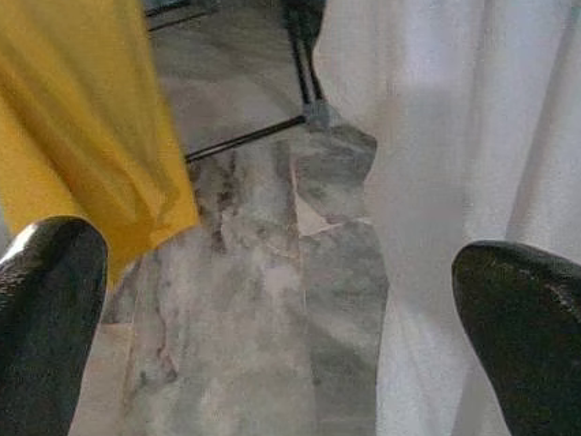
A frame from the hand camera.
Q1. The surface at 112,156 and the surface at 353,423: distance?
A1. 0.504 meters

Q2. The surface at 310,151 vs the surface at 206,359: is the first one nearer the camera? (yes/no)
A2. no

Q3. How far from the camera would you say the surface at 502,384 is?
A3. 0.089 meters

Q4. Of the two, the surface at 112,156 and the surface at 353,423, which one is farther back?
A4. the surface at 353,423

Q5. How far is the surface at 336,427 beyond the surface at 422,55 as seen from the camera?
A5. 0.495 meters

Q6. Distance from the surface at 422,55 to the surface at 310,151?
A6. 0.901 meters

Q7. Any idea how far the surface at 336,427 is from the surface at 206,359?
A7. 0.229 meters

